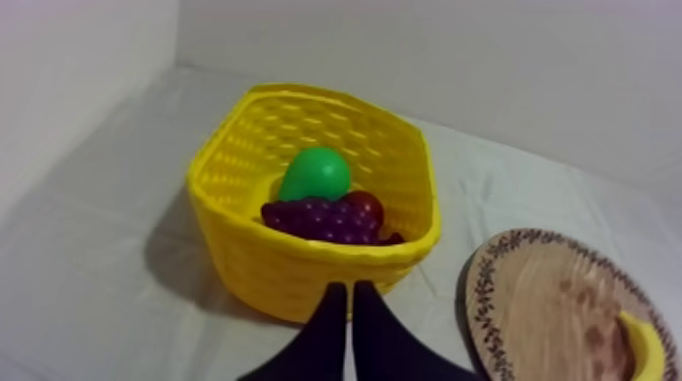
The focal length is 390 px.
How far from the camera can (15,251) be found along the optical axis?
0.284 metres

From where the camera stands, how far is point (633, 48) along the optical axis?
0.537m

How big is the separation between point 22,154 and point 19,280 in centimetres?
15.1

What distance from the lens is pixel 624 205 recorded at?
596mm

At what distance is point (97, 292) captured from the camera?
28.3 centimetres

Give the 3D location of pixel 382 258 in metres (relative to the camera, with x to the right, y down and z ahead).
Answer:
(0.027, 0.041, 0.250)

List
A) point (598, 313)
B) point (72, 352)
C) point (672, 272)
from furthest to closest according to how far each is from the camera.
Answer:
point (672, 272) → point (598, 313) → point (72, 352)

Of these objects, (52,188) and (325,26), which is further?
(325,26)

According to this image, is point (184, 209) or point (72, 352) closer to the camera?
point (72, 352)

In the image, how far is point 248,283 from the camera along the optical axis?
0.905 feet

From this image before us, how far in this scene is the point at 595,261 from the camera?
0.432m

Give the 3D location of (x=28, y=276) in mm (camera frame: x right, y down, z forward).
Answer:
(-286, 75, 271)

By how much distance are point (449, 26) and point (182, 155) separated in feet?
1.486

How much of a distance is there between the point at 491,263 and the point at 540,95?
1.287 feet

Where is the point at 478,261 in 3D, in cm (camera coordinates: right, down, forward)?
(14.5, 7.1, 39.2)

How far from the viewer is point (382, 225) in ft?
1.259

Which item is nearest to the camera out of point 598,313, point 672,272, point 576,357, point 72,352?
point 72,352

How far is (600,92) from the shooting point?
1.963 ft

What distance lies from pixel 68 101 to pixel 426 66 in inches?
21.37

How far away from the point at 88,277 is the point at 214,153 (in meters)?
0.162

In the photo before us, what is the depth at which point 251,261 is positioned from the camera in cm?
25.6

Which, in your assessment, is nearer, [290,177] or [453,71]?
[290,177]

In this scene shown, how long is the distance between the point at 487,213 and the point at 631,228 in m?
0.310
